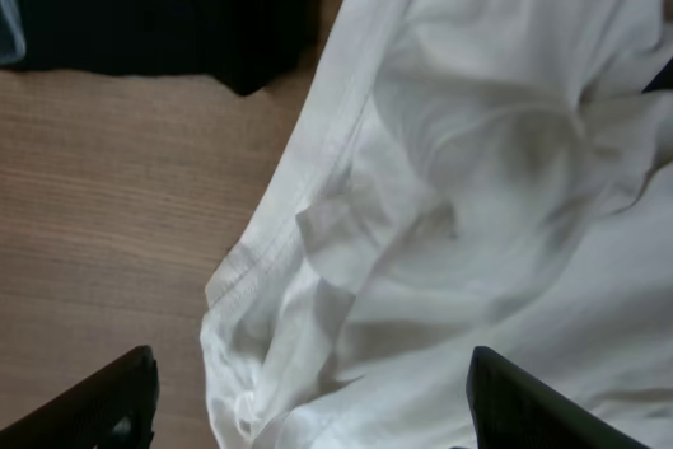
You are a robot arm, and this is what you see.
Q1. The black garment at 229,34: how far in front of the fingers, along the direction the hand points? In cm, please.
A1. 5.2

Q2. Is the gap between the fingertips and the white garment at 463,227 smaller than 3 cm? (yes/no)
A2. no

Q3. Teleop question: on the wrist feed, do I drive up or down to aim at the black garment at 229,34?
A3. up

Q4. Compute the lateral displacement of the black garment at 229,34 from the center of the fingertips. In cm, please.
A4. left by 2.3

